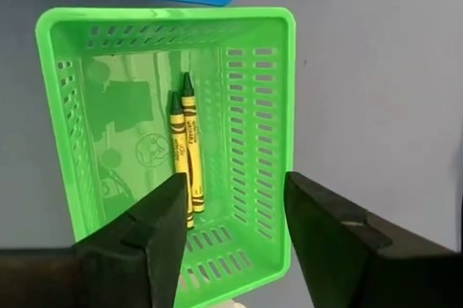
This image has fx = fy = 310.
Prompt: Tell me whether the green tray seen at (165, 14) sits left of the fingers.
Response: Yes

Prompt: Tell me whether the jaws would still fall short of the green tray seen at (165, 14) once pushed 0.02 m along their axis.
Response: Yes

